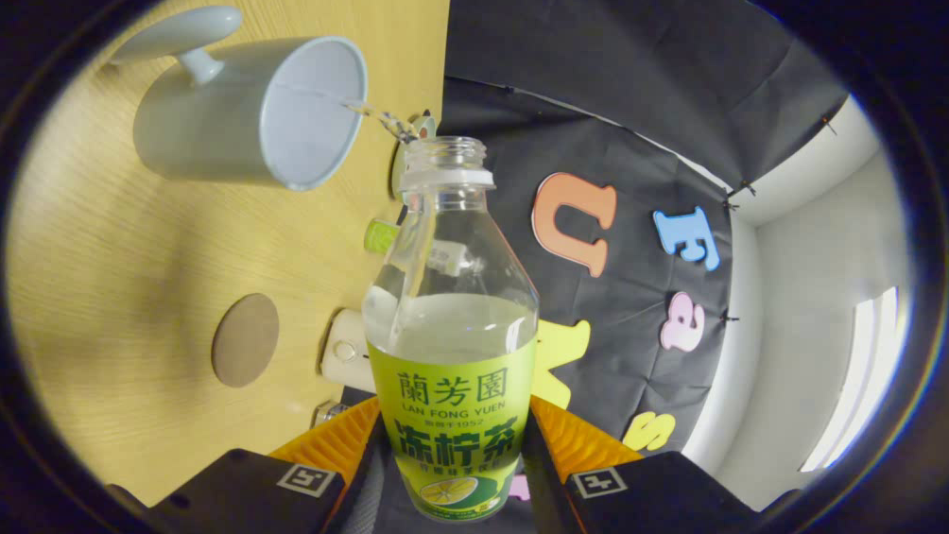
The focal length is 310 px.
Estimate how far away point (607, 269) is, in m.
0.809
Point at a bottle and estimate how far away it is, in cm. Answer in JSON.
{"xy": [449, 306], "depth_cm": 9.2}
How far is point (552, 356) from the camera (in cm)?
76.7
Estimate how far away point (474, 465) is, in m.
0.099
